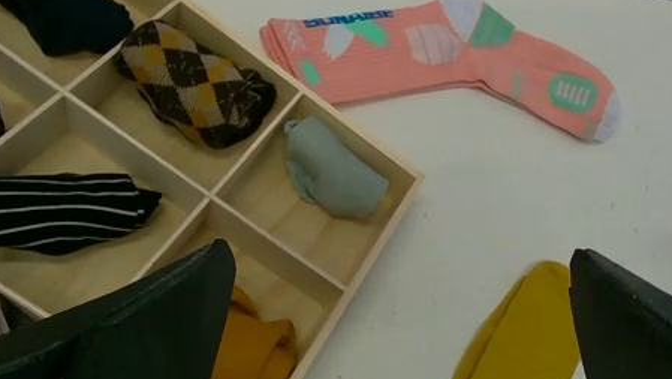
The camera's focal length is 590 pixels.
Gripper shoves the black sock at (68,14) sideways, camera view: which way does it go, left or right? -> Left
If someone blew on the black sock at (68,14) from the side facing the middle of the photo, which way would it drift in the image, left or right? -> Left
